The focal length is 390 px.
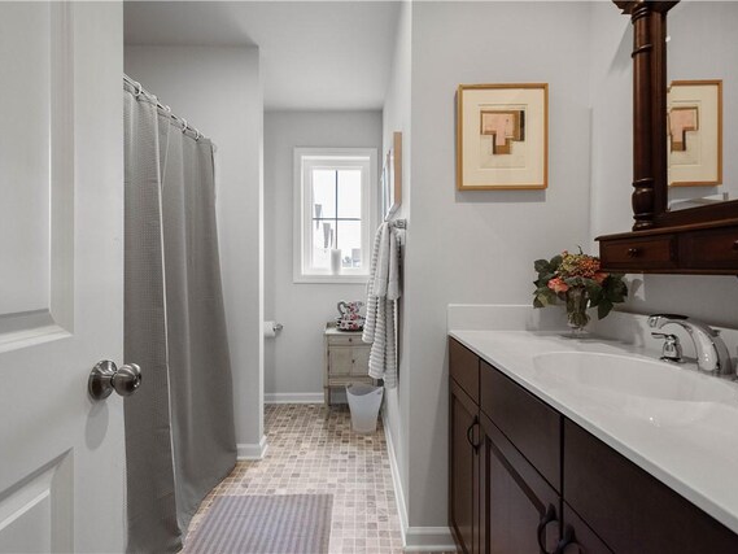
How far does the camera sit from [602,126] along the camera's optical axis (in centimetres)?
154

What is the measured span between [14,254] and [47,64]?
27 cm

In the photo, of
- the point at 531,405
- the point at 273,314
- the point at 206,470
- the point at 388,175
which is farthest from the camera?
the point at 273,314

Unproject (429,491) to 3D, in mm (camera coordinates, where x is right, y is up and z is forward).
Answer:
(244, -860, 1592)

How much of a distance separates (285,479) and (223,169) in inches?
70.6

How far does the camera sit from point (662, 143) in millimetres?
1137

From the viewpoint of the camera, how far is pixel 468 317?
5.24ft

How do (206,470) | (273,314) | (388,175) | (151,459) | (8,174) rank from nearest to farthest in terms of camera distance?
(8,174)
(151,459)
(206,470)
(388,175)
(273,314)

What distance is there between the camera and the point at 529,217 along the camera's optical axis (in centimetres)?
161

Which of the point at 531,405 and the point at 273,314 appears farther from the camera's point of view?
the point at 273,314

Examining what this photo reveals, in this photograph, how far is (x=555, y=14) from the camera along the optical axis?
62.8 inches

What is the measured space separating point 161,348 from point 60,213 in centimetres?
114

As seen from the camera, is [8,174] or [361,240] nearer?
[8,174]

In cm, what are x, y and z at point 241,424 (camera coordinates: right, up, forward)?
(-76, -89, 235)

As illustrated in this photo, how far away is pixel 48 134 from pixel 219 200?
6.16ft

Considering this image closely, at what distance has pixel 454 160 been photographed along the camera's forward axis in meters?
1.60

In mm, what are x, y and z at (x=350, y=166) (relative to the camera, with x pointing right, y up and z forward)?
(-159, 956, 3421)

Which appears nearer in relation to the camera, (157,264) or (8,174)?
(8,174)

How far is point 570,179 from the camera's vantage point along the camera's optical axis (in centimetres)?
162

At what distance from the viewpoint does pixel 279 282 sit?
3.32 m

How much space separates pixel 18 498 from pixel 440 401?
1362mm

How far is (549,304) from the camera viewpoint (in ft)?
4.73

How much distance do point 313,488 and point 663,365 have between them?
1679 millimetres
